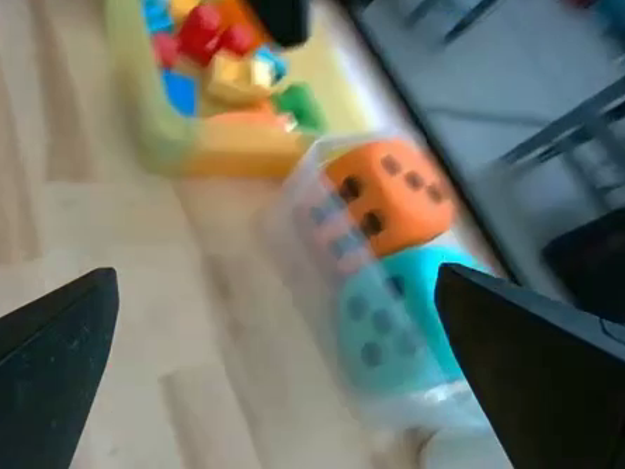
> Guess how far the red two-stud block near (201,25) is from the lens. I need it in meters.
0.379 metres
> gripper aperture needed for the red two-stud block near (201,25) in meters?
0.033 metres
